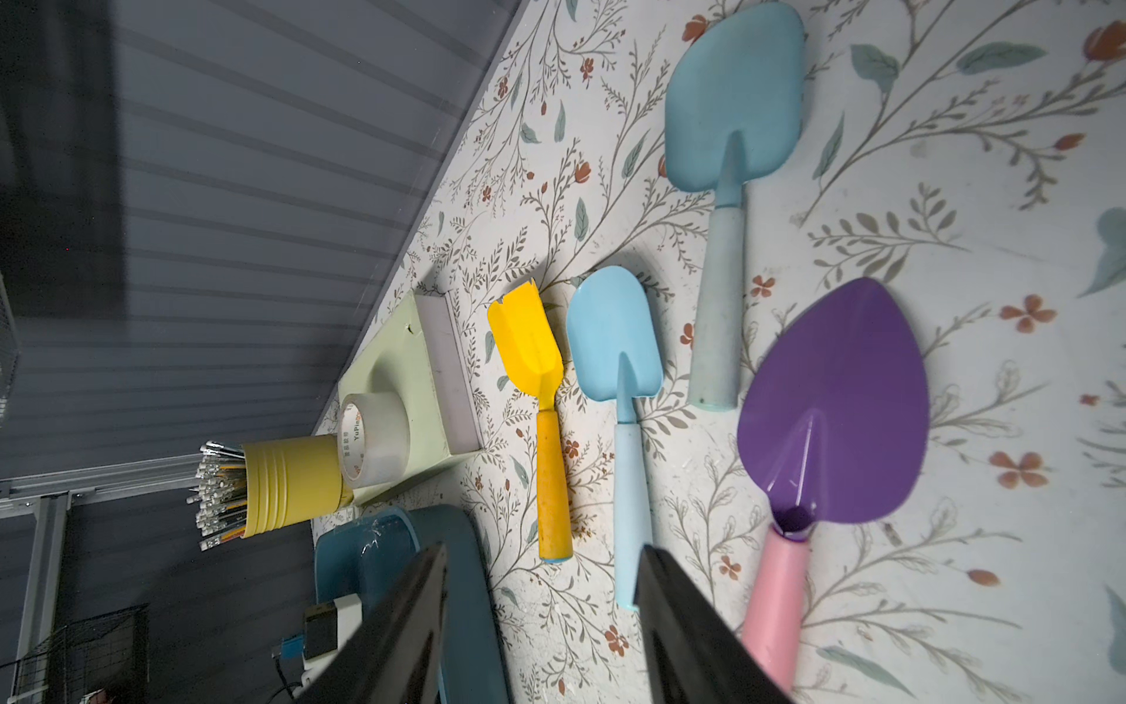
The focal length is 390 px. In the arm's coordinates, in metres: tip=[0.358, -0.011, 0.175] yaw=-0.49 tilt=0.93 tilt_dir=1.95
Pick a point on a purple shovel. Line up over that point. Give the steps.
Purple shovel: pixel (834, 421)
Where the gripper would land: (754, 473)
Error right in the image: about 0.033 m
Error up in the image: about 0.027 m
Image right, in the arm's axes = (cos(yaw), sin(yaw)) = (cos(-0.49), sin(-0.49)) = (0.882, -0.471)
Image up, in the arm's axes = (-sin(yaw), cos(yaw)) = (0.471, 0.882)
Move = error right * image right + error up * image up = 0.033 * (0.882, -0.471) + 0.027 * (0.471, 0.882) = (0.042, 0.008) m
Target = tip + move = (0.358, -0.011) + (0.042, 0.008) = (0.400, -0.003) m
Length of the move = sqrt(0.042^2 + 0.008^2) = 0.043 m
Lined up before moving (within 0.02 m)? 0.043 >= 0.02, so no
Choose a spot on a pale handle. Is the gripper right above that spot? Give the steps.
Pale handle: pixel (772, 626)
Where the gripper would land: (754, 473)
Error right in the image: about 0.005 m
Error up in the image: about -0.065 m
Image right, in the arm's axes = (cos(yaw), sin(yaw)) = (cos(-0.49), sin(-0.49)) = (0.882, -0.471)
Image up, in the arm's axes = (-sin(yaw), cos(yaw)) = (0.471, 0.882)
Move = error right * image right + error up * image up = 0.005 * (0.882, -0.471) + (-0.065) * (0.471, 0.882) = (-0.026, -0.060) m
Target = tip + move = (0.358, -0.011) + (-0.026, -0.060) = (0.332, -0.071) m
Length of the move = sqrt((-0.026)^2 + (-0.060)^2) = 0.065 m
Lined up (within 0.02 m)? 0.065 >= 0.02, so no
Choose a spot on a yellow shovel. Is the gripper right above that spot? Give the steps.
Yellow shovel: pixel (518, 318)
Where the gripper would land: (754, 473)
Error right in the image: about -0.188 m
Error up in the image: about 0.090 m
Image right, in the arm's axes = (cos(yaw), sin(yaw)) = (cos(-0.49), sin(-0.49)) = (0.882, -0.471)
Image up, in the arm's axes = (-sin(yaw), cos(yaw)) = (0.471, 0.882)
Move = error right * image right + error up * image up = -0.188 * (0.882, -0.471) + 0.090 * (0.471, 0.882) = (-0.123, 0.168) m
Target = tip + move = (0.358, -0.011) + (-0.123, 0.168) = (0.235, 0.157) m
Length of the move = sqrt((-0.123)^2 + 0.168^2) = 0.208 m
Lined up (within 0.02 m)? 0.208 >= 0.02, so no
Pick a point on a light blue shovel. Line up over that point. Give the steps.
Light blue shovel: pixel (611, 338)
Where the gripper would land: (754, 473)
Error right in the image: about -0.095 m
Error up in the image: about 0.070 m
Image right, in the arm's axes = (cos(yaw), sin(yaw)) = (cos(-0.49), sin(-0.49)) = (0.882, -0.471)
Image up, in the arm's axes = (-sin(yaw), cos(yaw)) = (0.471, 0.882)
Move = error right * image right + error up * image up = -0.095 * (0.882, -0.471) + 0.070 * (0.471, 0.882) = (-0.051, 0.106) m
Target = tip + move = (0.358, -0.011) + (-0.051, 0.106) = (0.307, 0.095) m
Length of the move = sqrt((-0.051)^2 + 0.106^2) = 0.118 m
Lined up before moving (within 0.02 m)? 0.118 >= 0.02, so no
